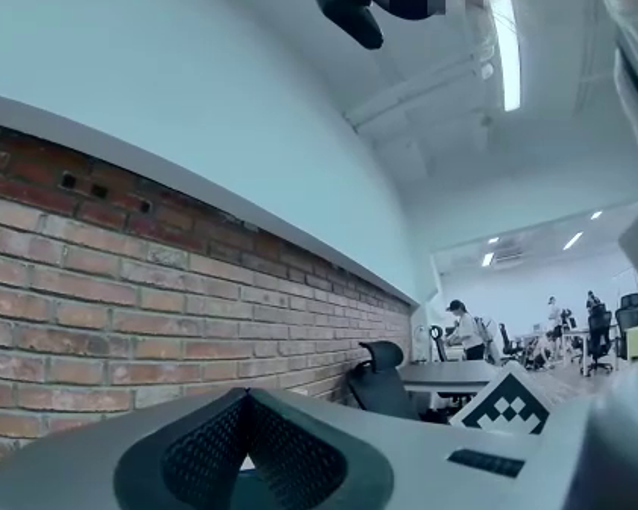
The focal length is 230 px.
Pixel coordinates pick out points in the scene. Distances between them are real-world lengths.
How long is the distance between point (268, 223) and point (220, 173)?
248 millimetres

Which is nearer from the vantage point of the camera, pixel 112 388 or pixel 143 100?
pixel 112 388

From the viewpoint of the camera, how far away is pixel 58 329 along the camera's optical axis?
0.785 ft

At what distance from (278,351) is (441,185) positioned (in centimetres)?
355.2

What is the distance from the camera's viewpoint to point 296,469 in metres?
0.064

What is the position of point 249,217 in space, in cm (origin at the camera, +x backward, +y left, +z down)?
(-69.6, 21.5, -12.3)

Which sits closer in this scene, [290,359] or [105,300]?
[105,300]

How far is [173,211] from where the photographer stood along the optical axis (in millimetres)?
538

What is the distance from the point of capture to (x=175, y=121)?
456 millimetres

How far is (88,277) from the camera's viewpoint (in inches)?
12.49

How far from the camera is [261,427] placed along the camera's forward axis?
0.082 meters

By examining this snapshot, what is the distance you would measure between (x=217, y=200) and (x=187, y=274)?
8.97 inches

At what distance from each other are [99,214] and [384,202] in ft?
7.448

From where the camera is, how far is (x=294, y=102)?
1126 mm

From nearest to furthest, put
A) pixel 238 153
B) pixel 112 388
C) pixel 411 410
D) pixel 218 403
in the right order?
pixel 218 403
pixel 112 388
pixel 238 153
pixel 411 410

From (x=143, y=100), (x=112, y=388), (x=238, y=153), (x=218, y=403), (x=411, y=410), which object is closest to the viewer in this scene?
(x=218, y=403)

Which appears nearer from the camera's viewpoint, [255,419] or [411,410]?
[255,419]

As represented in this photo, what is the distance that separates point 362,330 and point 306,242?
0.839m

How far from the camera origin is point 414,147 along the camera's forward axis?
2.877 metres

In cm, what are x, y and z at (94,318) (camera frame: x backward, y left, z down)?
(-31.0, 44.9, 12.7)

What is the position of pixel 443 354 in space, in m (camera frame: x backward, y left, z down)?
(-2.655, -1.581, 1.174)

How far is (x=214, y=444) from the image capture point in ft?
0.214

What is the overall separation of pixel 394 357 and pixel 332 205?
2.906ft
